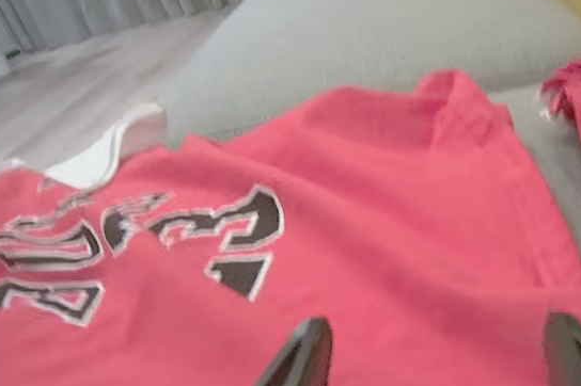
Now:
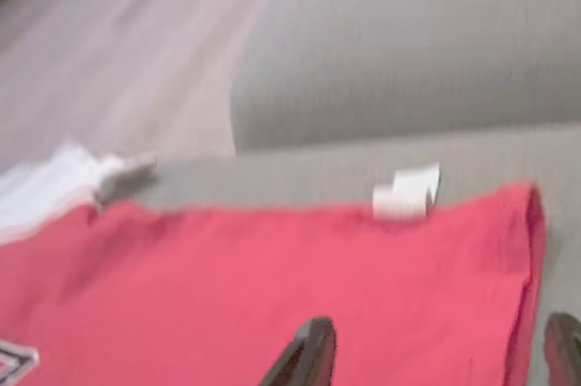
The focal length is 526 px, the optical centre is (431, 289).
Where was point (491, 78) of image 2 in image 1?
hidden
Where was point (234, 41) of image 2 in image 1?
hidden
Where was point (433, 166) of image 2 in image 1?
hidden
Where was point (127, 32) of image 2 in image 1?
out of view
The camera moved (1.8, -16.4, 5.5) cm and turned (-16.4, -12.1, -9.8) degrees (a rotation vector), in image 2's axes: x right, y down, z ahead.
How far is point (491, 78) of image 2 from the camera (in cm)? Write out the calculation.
In image 1: hidden, so can't triangulate
Depth by eye ≈ 39.9 cm
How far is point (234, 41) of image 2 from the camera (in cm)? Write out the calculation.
In image 1: hidden, so can't triangulate
Depth by eye ≈ 127.2 cm
